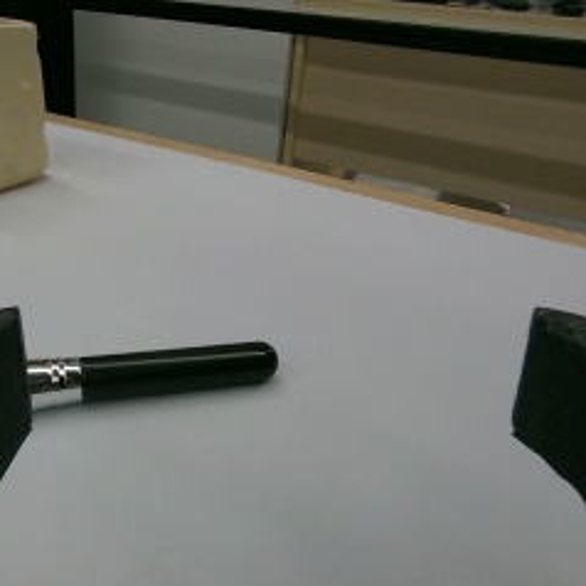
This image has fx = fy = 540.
- How wide is the black round-ended handle from the gripper's point of view? Report lengths in centimetres. Tell me briefly.
- The black round-ended handle measures 1.7 centimeters across.
- Measure the straight-line distance from the makeup brush near (102, 377) to the black round-ended handle near (146, 375). Report lengths in centimetres. Use a full sentence.
- A straight line from the makeup brush near (102, 377) to the black round-ended handle near (146, 375) would be 1.7 centimeters long.
- Along its longest axis, how long is the black round-ended handle? Report lengths in centimetres. Use a full sentence.
- The longest visible dimension of the black round-ended handle is 7.7 centimeters.
